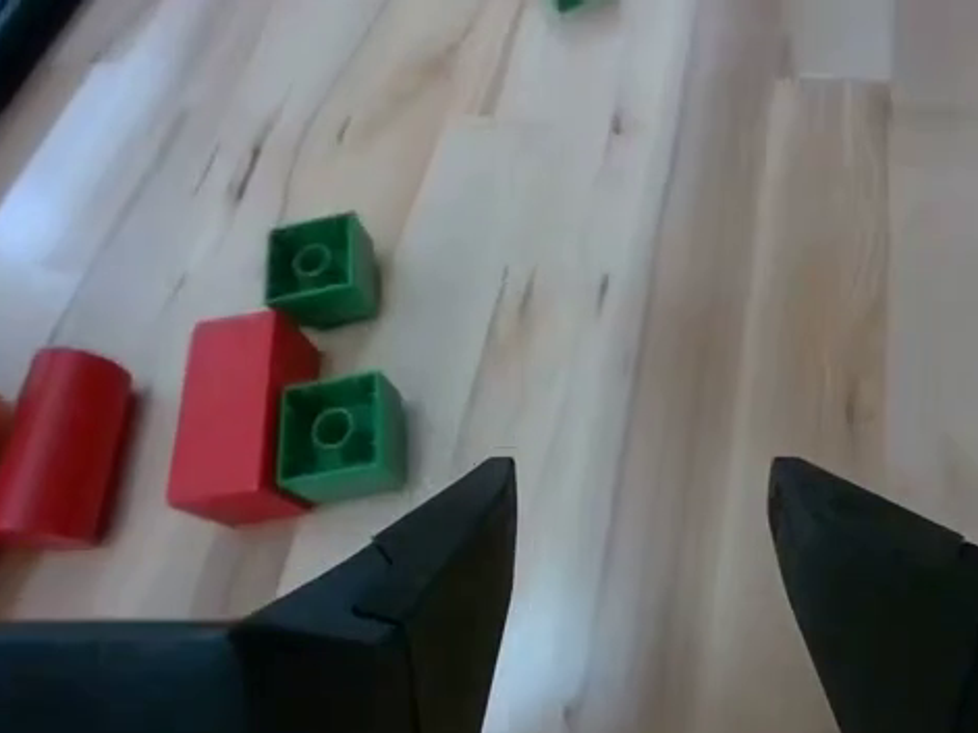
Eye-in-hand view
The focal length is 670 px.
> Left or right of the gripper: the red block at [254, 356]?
left
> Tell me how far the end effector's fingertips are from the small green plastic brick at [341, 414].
12.8 centimetres
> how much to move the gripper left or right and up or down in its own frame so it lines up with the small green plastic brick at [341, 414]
left 8.4 centimetres, down 2.5 centimetres
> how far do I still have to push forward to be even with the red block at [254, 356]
10.1 centimetres
